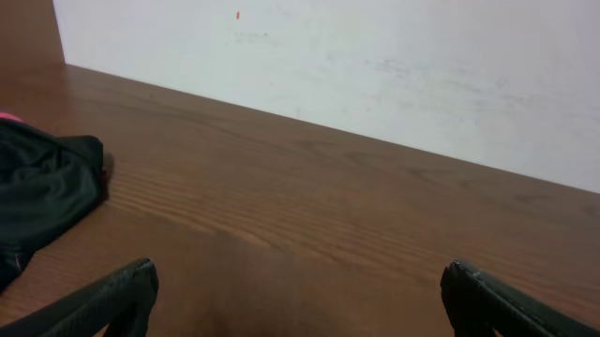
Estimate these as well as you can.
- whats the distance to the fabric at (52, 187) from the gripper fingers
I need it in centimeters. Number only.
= 31
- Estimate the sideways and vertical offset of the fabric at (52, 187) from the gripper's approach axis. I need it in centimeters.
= left: 24; down: 7
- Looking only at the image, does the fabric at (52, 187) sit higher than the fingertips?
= yes
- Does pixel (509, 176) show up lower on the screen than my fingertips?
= no
